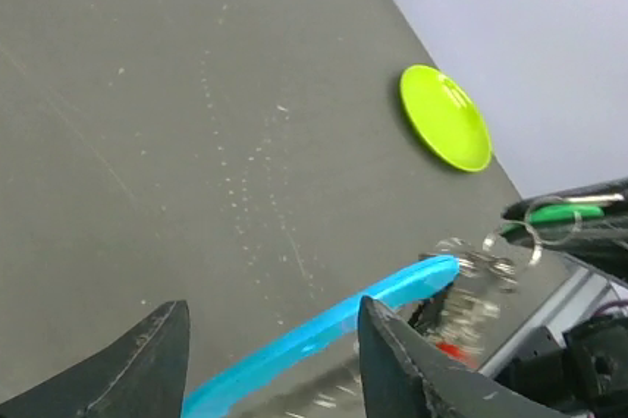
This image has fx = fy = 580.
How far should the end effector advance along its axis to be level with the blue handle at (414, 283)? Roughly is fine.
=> around 0.04 metres
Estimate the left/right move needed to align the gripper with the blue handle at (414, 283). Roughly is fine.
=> right by 0.05 metres
